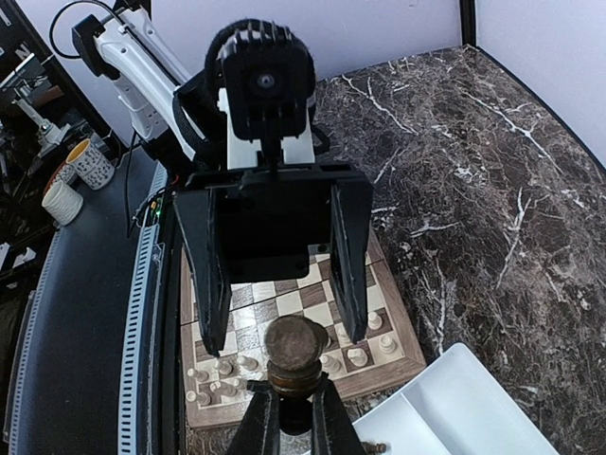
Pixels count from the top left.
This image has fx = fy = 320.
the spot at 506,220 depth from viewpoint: 380 millimeters
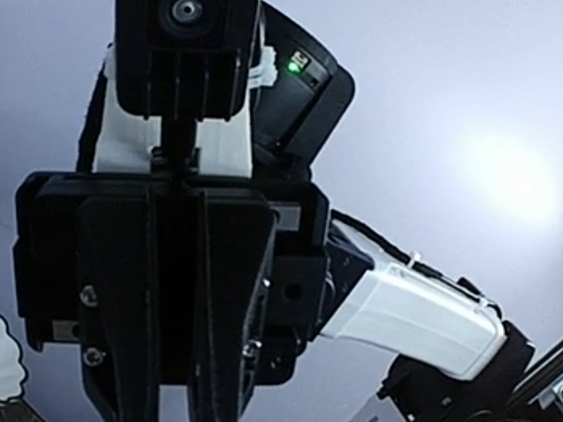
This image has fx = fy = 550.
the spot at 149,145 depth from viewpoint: 175 millimeters
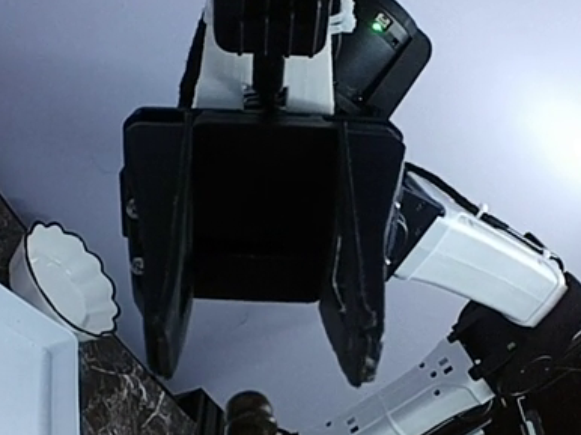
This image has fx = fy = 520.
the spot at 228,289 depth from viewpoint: 186 millimeters
